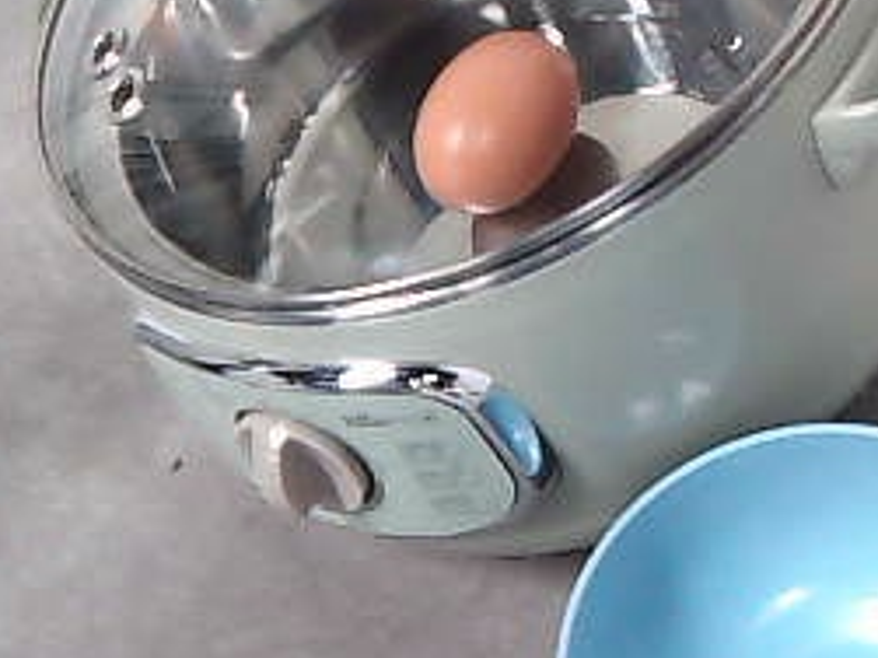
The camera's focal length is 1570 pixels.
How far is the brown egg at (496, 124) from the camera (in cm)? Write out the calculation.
True span ~ 5.6 cm
Opposite edges: (442, 206), (551, 43)
Span in the image = sqrt((551 - 442)**2 + (206 - 43)**2) = 196 px
Distance = focal length * true span / span in the image = 1570 * 5.6 / 196 = 44.9 cm
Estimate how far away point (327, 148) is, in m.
0.502
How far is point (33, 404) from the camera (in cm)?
58.9
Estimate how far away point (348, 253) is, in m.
0.501
